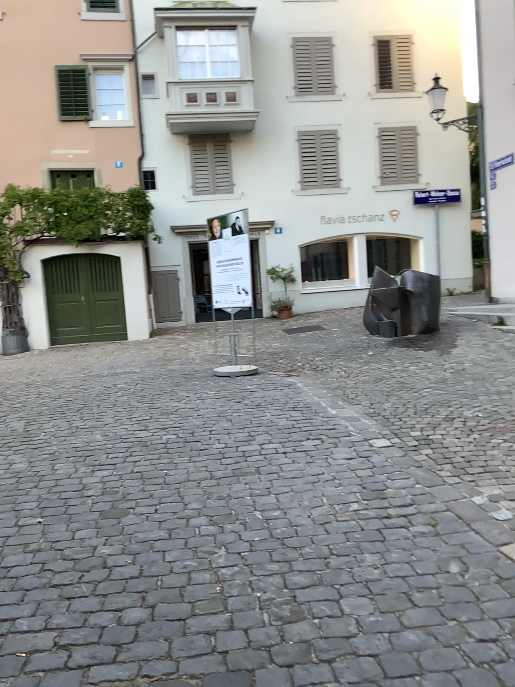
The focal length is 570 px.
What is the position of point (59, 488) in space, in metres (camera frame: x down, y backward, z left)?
(1.02, -3.81, 1.32)

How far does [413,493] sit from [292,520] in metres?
0.79

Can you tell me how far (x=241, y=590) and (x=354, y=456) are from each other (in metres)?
1.89

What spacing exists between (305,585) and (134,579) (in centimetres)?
78

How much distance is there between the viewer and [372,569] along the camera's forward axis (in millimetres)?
2588

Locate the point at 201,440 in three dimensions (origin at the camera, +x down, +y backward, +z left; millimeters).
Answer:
(872, -4766, 462)

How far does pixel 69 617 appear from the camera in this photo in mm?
2332

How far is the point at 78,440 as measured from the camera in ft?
16.0

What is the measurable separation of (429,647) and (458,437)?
2.51 m

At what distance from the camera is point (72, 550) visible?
2926 millimetres

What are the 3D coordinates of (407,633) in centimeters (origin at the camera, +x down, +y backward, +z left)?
(111, -212, -56)

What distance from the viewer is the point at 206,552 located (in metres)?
2.81

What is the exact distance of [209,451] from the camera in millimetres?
4480

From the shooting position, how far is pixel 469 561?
2.62m

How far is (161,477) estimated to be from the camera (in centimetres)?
394

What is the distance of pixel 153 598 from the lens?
244 cm
